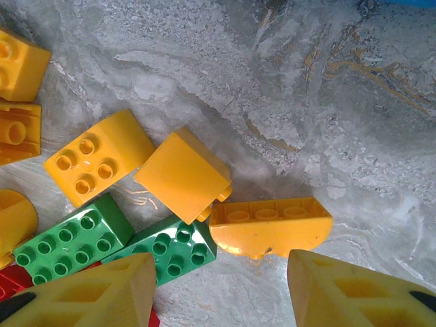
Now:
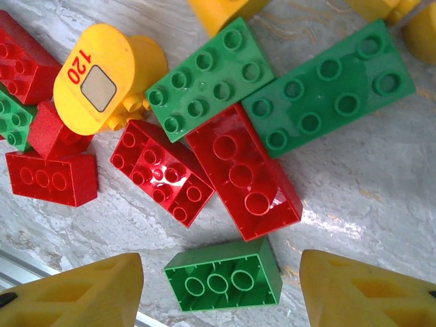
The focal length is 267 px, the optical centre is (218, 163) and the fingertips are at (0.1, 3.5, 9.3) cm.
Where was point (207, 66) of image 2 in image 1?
[68, 239]
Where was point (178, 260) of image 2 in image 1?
out of view
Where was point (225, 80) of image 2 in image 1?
[84, 248]
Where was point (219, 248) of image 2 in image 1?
out of view
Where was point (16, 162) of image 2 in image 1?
out of view
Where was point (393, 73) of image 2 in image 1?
[198, 254]
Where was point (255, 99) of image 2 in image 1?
[110, 258]
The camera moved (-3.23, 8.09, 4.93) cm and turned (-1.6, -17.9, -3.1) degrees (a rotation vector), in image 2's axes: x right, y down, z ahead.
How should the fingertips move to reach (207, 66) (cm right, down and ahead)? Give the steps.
In image 1: (68, 239)
Lens distortion: small
Without the rotation = (68, 239) rotated by (1.6, 17.9, 3.1) degrees = (162, 218)
Disparity in y = 218 - 66 = 152 px
Pixels from centre = 218 - 163 = 55 px
Depth = (focal length · move down - pixels from centre · move ahead) / disparity = (267 · 8.09 - 55 · 4.93) / 152 = (2160.03 - 271.15) / 152 = 1888.88 / 152 = 12.4 cm
Right of the camera = (x - centre x) · depth / focal length = (207 - 218) · 12.4 / 267 = -0.5 cm
Down from the camera = (y - centre y) · depth / focal length = (66 - 163) · 12.4 / 267 = -4.5 cm
Offset = (right, down, depth) - fingertips = (-0.5, -4.5, 12.4) - (0.1, 3.5, 9.3) = (-0.6, -8.0, 3.1) cm
If I closed now, would that point be between the fingertips? no
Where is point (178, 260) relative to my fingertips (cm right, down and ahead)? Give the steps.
In image 1: out of view, so can't triangulate
Depth by eye ≈ 16.7 cm
Right of the camera = (x - centre x) · depth / focal length = (178 - 218) · 16.7 / 267 = -2.5 cm
Down from the camera = (y - centre y) · depth / focal length = (260 - 163) · 16.7 / 267 = 6.1 cm
Offset = (right, down, depth) - fingertips = (-2.5, 6.1, 16.7) - (0.1, 3.5, 9.3) = (-2.6, 2.6, 7.4) cm
If I closed now, would that point be between the fingertips? no
